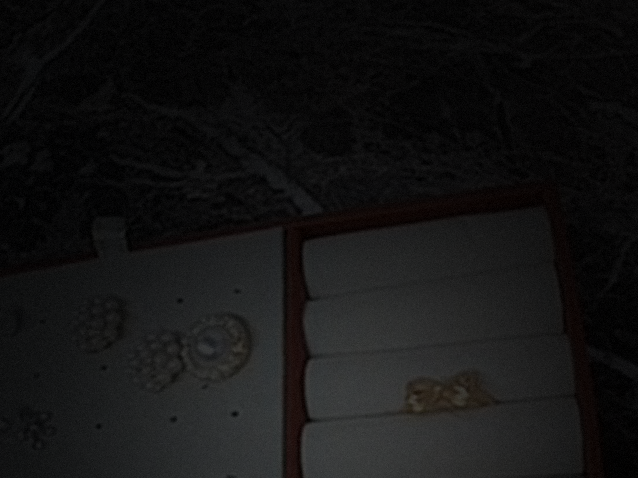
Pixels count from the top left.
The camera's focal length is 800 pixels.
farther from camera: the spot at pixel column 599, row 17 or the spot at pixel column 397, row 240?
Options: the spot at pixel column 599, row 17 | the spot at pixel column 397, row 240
the spot at pixel column 599, row 17

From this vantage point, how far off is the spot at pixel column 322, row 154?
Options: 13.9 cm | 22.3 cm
22.3 cm

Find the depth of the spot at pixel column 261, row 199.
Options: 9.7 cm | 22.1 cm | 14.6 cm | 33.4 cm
22.1 cm

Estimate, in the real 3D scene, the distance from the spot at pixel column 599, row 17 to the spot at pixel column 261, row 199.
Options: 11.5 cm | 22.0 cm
11.5 cm

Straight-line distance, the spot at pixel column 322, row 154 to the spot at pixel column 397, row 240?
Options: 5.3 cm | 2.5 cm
5.3 cm

